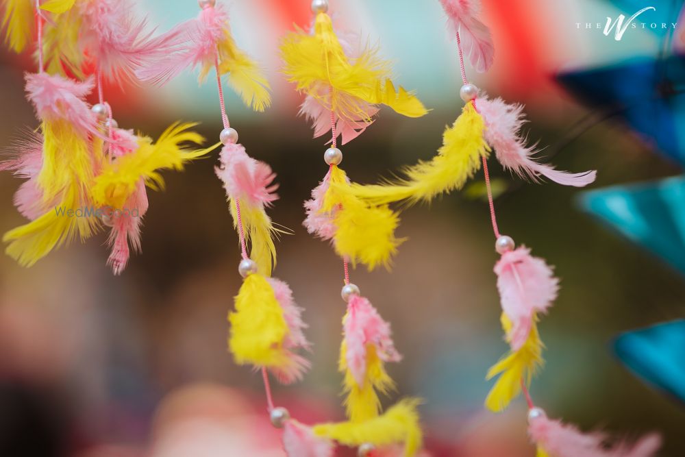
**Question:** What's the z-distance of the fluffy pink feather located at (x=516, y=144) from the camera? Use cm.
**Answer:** 36.9

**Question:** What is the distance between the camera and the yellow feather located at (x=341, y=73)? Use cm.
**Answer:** 37.3

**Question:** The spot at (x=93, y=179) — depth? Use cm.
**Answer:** 39.6

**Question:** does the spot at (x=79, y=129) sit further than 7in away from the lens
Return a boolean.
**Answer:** true

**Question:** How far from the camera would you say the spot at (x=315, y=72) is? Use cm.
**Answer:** 37.4

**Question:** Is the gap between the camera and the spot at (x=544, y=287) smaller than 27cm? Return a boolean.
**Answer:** false

